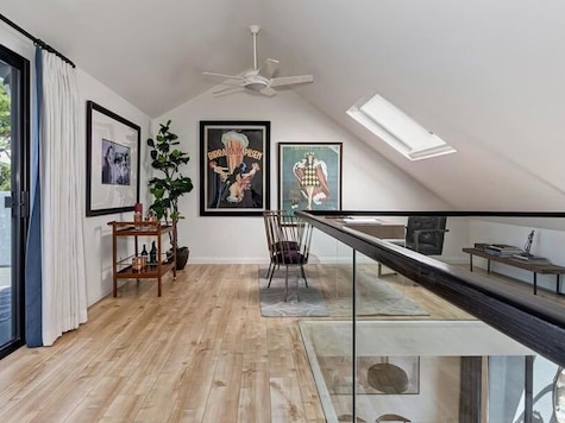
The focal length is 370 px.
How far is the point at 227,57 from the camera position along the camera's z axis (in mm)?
4894

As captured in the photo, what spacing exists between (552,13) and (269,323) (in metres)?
2.84

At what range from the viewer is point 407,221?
12.0 ft

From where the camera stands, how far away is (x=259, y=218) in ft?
20.1

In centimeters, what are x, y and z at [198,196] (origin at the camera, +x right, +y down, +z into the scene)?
(-140, -25, 608)

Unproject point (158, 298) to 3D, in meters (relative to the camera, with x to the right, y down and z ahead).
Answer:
(-1.36, 0.95, 4.03)

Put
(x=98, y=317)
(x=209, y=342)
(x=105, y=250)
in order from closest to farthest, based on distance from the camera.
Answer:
(x=209, y=342) < (x=98, y=317) < (x=105, y=250)

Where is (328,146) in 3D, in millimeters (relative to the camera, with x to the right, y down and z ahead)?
(760, -1077, 6160)

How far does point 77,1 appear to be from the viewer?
2576mm

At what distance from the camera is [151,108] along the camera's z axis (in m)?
5.44

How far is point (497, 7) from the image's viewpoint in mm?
1960

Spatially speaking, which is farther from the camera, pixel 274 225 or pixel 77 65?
pixel 274 225

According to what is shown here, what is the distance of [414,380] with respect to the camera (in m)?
1.62

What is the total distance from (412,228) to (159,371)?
2604 millimetres

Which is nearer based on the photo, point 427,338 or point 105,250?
point 427,338

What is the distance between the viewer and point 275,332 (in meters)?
3.13

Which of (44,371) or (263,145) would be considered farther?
(263,145)

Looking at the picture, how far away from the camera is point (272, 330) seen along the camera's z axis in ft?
10.3

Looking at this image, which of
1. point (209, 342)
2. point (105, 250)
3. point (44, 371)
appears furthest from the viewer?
point (105, 250)

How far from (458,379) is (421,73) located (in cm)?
244

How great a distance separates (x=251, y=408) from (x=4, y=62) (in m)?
2.86

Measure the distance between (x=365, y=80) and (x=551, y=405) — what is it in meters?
3.58

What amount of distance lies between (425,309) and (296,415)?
3.34ft
